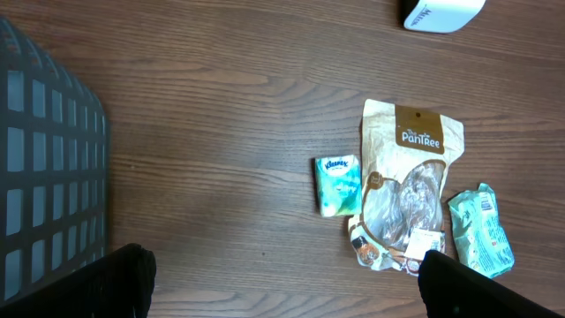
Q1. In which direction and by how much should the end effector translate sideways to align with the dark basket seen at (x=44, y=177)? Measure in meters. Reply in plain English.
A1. Close to 0.170 m left.

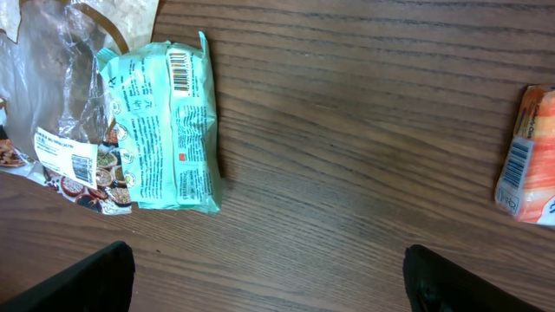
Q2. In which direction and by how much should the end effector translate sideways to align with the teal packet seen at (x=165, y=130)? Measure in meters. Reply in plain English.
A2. Close to 0.079 m left.

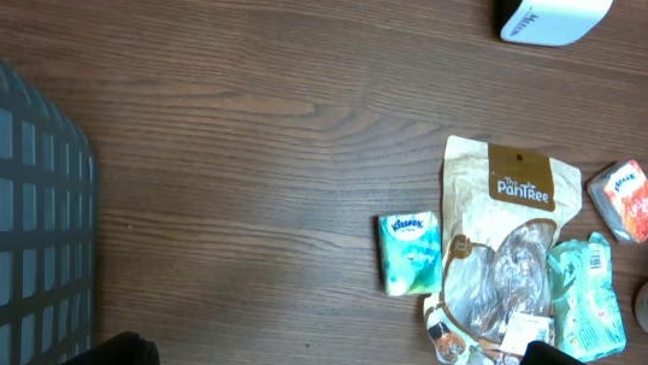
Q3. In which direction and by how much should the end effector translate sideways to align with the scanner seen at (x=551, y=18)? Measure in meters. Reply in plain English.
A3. Close to 0.208 m right.

